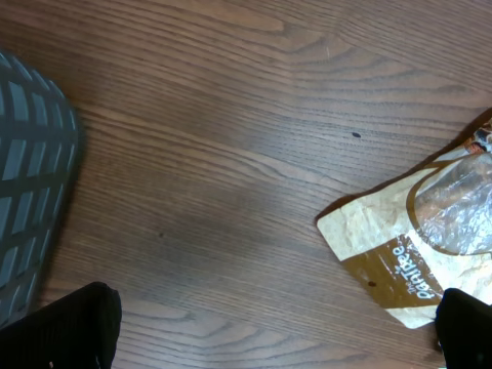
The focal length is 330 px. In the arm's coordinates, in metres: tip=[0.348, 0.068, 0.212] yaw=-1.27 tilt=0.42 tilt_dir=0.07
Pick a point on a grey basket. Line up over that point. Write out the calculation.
Grey basket: pixel (13, 134)
Spot straight below the gripper: (251, 208)
Gap right in the picture ≈ -0.134 m
Gap up in the picture ≈ 0.056 m
Picture right, in the arm's axes = (cos(yaw), sin(yaw)) = (cos(-1.27), sin(-1.27)) = (0.296, -0.955)
Picture up, in the arm's axes = (-sin(yaw), cos(yaw)) = (0.955, 0.296)
Move = gap right × picture right + gap up × picture up = -0.134 × (0.296, -0.955) + 0.056 × (0.955, 0.296) = (0.014, 0.145) m
Target = tip + move = (0.348, 0.068) + (0.014, 0.145) = (0.362, 0.213) m
Length of the move = √(0.014² + 0.145²) = 0.146 m
Lined up to begin with (within 0.02 m)? 0.146 ≥ 0.02, so no
